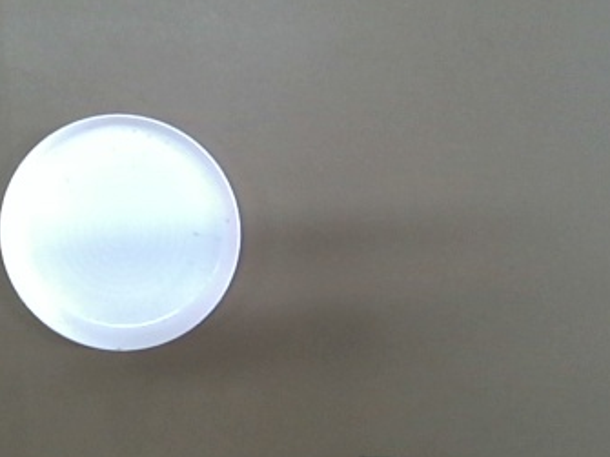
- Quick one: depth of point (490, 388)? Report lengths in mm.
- 617 mm.
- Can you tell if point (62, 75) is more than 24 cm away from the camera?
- Yes.
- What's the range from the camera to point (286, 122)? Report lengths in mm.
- 552 mm.
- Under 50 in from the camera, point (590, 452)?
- Yes.
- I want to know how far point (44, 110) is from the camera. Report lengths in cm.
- 52.0 cm.
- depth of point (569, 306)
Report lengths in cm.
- 61.5 cm.
